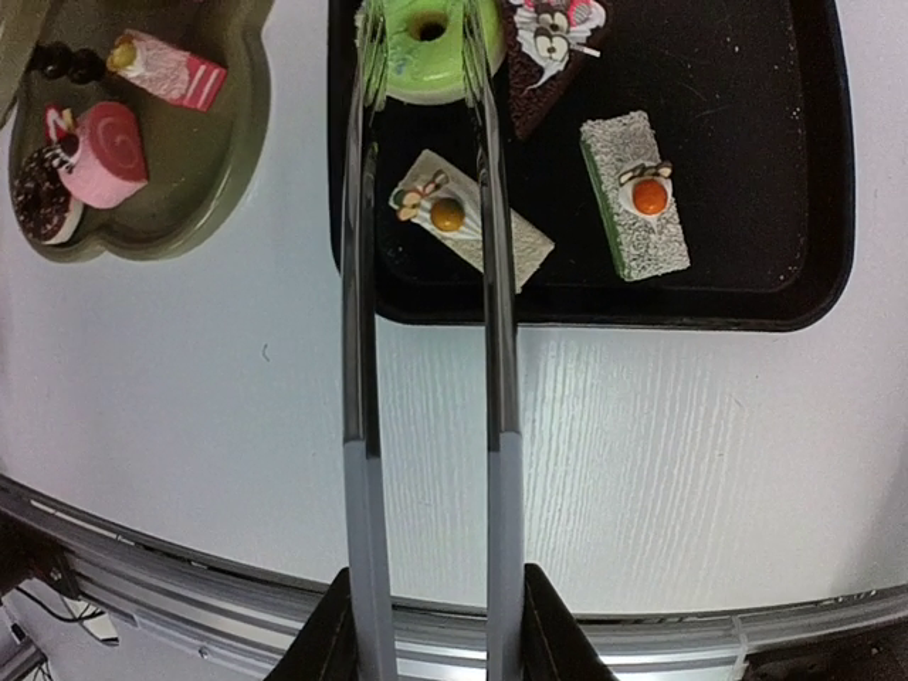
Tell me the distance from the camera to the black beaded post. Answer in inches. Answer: 8.0 inches
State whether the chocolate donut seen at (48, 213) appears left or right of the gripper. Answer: left
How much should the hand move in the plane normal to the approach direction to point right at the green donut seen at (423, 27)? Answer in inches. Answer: left by 0.3 inches, up by 5.1 inches
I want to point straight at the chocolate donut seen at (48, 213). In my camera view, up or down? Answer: up
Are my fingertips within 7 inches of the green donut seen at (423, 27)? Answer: no
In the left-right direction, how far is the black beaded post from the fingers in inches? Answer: left by 8.7 inches
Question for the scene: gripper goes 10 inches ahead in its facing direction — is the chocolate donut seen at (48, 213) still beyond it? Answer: no
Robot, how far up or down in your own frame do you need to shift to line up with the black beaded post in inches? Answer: up by 5.9 inches
